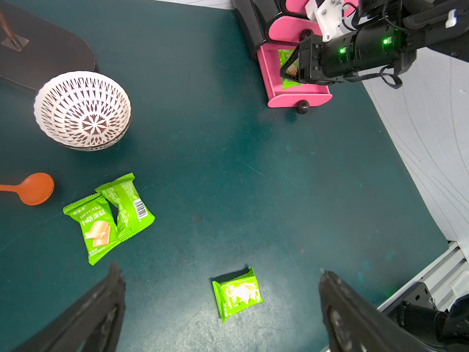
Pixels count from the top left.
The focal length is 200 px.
Relative to the jaws, the side-to-side position of the orange spoon seen at (35, 188) is 0.250 m left.
Relative to my fingers, the patterned bowl seen at (82, 103) is on my left.
In the wrist camera image, pointing straight at the patterned bowl seen at (82, 103) requires the gripper to move up.
For the fingertips to be even with the patterned bowl seen at (82, 103), the arm must advance 0.254 m.
